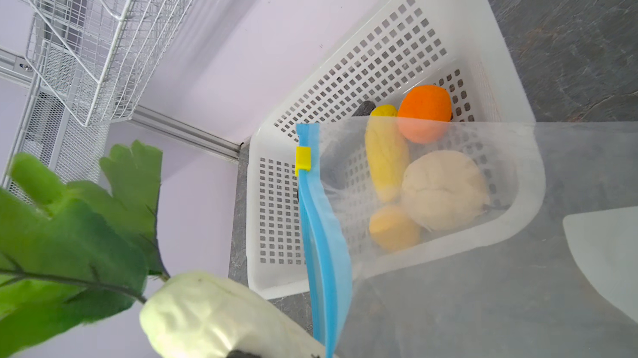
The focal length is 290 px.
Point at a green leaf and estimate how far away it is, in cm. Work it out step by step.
Pixel: (38, 321)
Edges: (6, 316), (20, 350)
Apparent size = sqrt((20 - 6)^2 + (350 - 316)^2) = 37 px
Physical size ≈ 1.2 cm
Depth = focal length * physical size / apparent size = 290 * 1.2 / 37 = 9.4 cm
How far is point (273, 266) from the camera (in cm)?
41.6
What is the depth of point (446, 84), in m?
0.344
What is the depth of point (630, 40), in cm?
23.7
